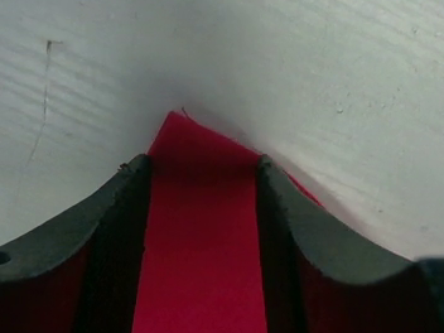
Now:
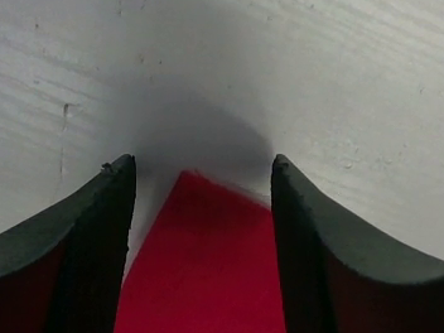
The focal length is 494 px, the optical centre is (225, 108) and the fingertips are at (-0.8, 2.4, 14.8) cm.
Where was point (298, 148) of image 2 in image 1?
[288, 88]
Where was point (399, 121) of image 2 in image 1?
[392, 63]
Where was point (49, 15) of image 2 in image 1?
out of view
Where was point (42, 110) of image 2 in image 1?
[24, 47]
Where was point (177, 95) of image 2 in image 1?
[163, 32]
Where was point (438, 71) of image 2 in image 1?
[433, 10]
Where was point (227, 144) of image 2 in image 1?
[214, 82]
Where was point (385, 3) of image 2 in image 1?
out of view
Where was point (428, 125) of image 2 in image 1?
[423, 68]
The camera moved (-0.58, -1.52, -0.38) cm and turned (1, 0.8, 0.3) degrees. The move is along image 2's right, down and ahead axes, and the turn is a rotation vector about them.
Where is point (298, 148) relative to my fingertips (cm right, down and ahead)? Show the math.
Same point in image 1: (288, 88)
Lens distortion: small
Without the rotation = (288, 88) rotated by (-1, -0.8, -0.3) degrees = (281, 96)
Disparity in y = 96 - 148 = -52 px
Pixels from centre = 96 - 108 = -12 px
Depth = (focal length * move down - pixels from centre * move ahead) / disparity = (494 * (-1.52) - (-12) * (-0.38)) / (-52) = (-750.88 - 4.56) / (-52) = -755.44 / (-52) = 14.5 cm
Right of the camera = (x - centre x) * depth / focal length = (298 - 225) * 14.5 / 494 = 2.1 cm
Down from the camera = (y - centre y) * depth / focal length = (148 - 108) * 14.5 / 494 = 1.2 cm
Offset = (right, down, depth) - fingertips = (2.1, 1.2, 14.5) - (-0.8, 2.4, 14.8) = (2.9, -1.2, -0.3) cm
Is that point where the fingertips would close? maybe
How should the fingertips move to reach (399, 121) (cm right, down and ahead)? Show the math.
Same point in image 1: (392, 63)
Lens distortion: small
Without the rotation = (392, 63) rotated by (-1, -0.8, -0.3) degrees = (384, 71)
Disparity in y = 71 - 121 = -50 px
Pixels from centre = 71 - 108 = -37 px
Depth = (focal length * move down - pixels from centre * move ahead) / disparity = (494 * (-1.52) - (-37) * (-0.38)) / (-50) = (-750.88 - 14.06) / (-50) = -764.94 / (-50) = 15.3 cm
Right of the camera = (x - centre x) * depth / focal length = (399 - 225) * 15.3 / 494 = 5.4 cm
Down from the camera = (y - centre y) * depth / focal length = (121 - 108) * 15.3 / 494 = 0.4 cm
Offset = (right, down, depth) - fingertips = (5.4, 0.4, 15.3) - (-0.8, 2.4, 14.8) = (6.2, -2.0, 0.5) cm
Is that point where the fingertips would close? no
